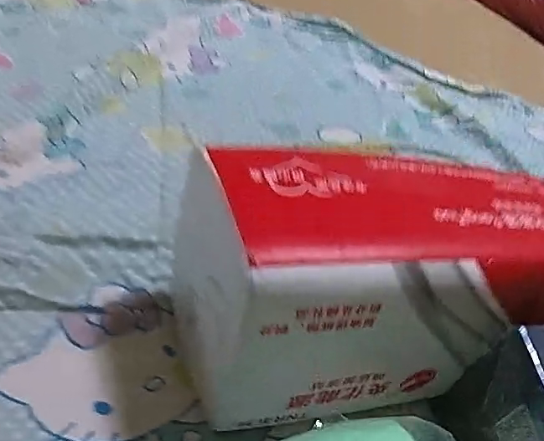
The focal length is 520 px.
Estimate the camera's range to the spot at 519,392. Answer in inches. 6.5
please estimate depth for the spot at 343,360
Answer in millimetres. 161
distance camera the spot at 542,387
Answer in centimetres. 15.4
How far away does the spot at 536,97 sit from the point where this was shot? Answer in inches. 24.5
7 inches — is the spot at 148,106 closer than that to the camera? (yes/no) no
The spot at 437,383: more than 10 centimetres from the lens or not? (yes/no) yes
